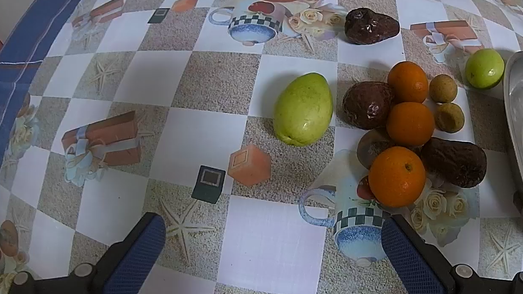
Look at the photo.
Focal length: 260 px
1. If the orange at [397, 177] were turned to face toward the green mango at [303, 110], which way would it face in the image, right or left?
Left.
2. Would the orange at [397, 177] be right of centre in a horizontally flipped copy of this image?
No.
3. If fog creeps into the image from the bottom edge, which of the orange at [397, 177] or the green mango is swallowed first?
The orange.
